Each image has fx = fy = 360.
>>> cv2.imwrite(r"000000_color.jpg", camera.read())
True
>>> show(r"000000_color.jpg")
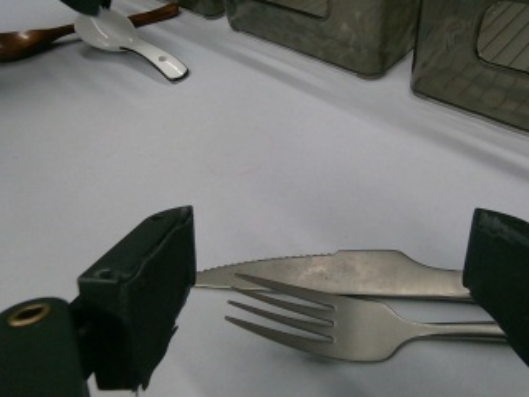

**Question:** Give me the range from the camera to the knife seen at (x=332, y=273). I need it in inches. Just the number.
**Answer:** 5.7

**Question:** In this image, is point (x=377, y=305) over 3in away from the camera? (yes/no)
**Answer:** Yes

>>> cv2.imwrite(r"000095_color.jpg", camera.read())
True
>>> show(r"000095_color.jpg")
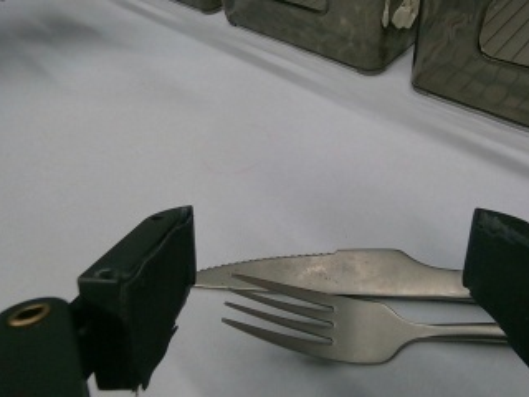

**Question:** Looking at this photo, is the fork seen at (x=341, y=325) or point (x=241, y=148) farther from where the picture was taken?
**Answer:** point (x=241, y=148)

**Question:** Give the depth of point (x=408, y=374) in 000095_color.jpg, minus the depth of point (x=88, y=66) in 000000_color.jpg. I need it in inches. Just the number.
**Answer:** -7.5

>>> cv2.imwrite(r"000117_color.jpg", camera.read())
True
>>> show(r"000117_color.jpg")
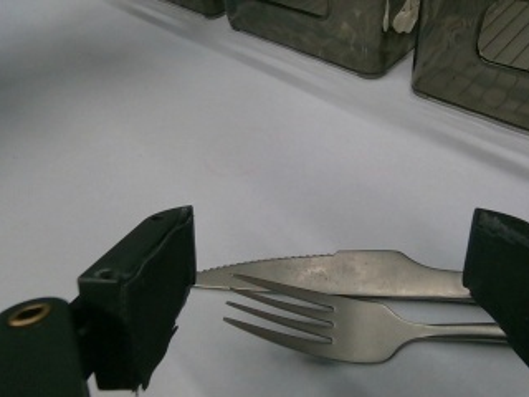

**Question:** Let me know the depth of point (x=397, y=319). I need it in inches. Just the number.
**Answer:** 5.0

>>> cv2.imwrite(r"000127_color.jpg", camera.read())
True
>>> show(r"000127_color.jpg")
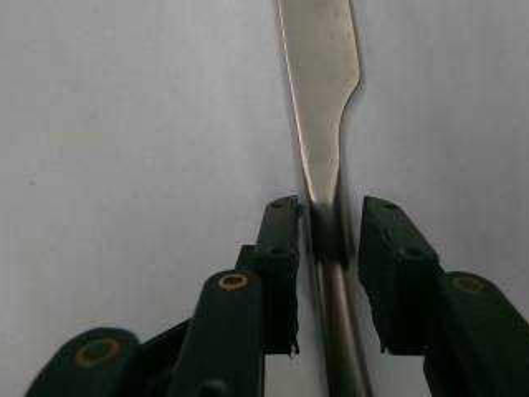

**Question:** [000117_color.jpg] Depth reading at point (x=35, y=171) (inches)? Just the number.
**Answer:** 9.0

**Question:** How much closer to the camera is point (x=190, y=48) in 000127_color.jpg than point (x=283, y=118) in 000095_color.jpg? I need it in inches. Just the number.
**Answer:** 4.0

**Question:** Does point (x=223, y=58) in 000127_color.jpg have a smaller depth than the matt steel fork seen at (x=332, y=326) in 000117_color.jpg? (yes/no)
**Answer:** Yes

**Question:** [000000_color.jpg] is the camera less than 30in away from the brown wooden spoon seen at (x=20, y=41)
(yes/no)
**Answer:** Yes

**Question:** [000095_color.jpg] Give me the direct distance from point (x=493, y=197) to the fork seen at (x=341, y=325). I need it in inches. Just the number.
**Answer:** 3.4

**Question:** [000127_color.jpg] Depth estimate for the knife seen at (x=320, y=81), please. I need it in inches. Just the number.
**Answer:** 4.2

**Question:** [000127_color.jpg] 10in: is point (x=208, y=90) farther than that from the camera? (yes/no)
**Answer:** No

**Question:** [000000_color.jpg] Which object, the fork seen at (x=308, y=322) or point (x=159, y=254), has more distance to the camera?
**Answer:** fork seen at (x=308, y=322)

